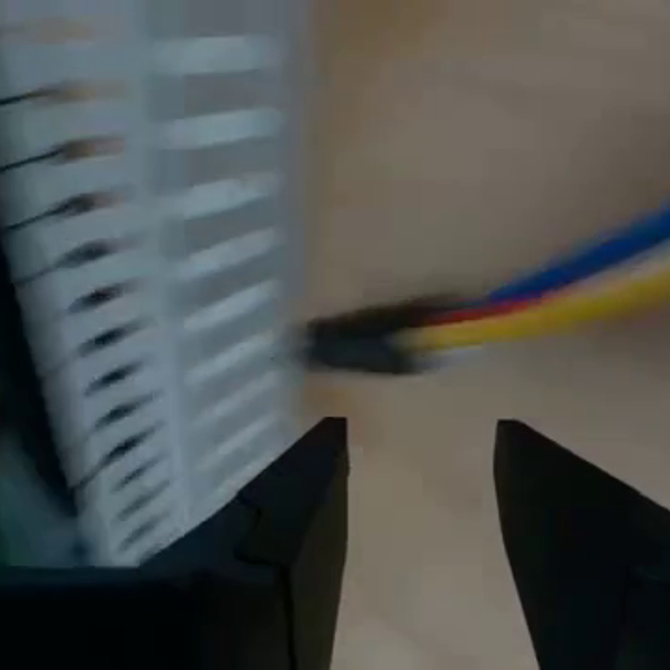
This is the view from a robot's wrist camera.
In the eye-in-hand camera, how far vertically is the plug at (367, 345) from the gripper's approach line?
up 0.7 centimetres

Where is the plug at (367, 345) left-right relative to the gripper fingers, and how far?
left 1.0 centimetres

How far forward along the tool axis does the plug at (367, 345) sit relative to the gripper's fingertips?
approx. 2.9 centimetres

